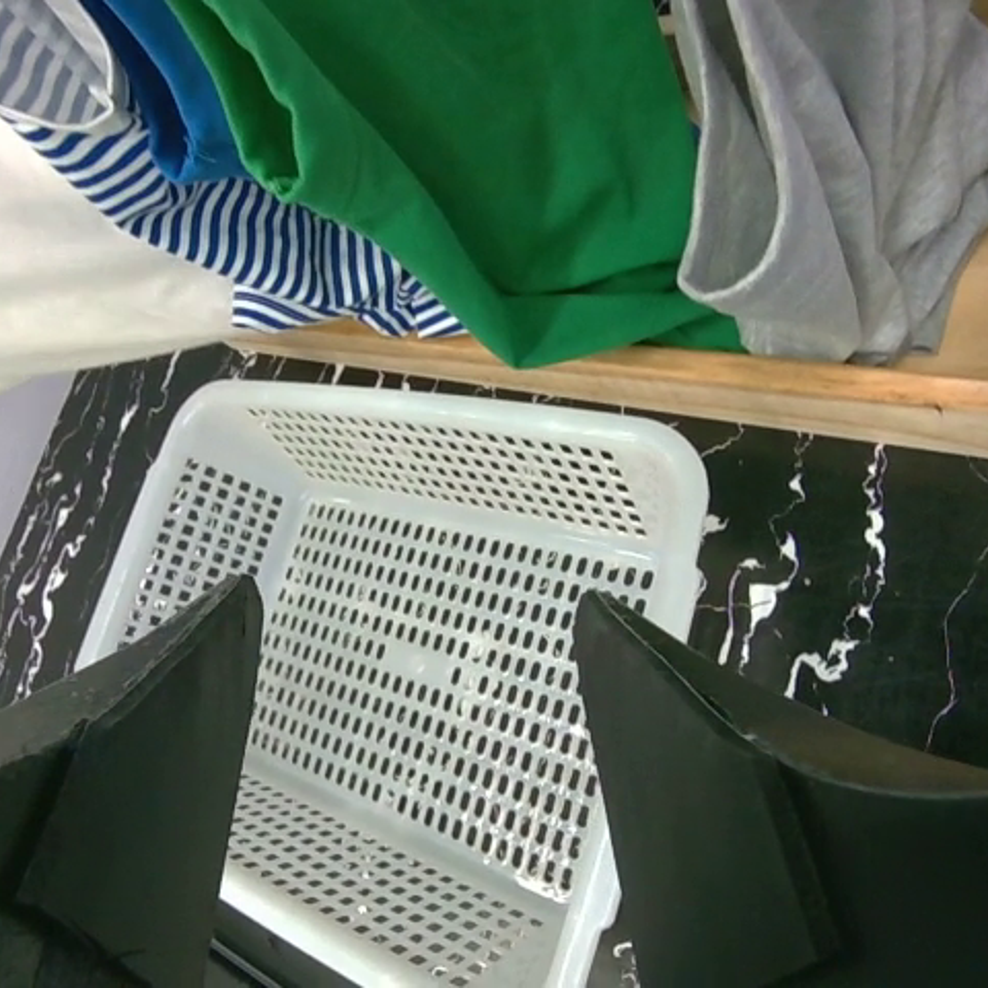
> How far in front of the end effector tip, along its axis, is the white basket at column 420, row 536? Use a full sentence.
In the pointing direction, the distance still to close between the jaws and the white basket at column 420, row 536 is 0.236 m.
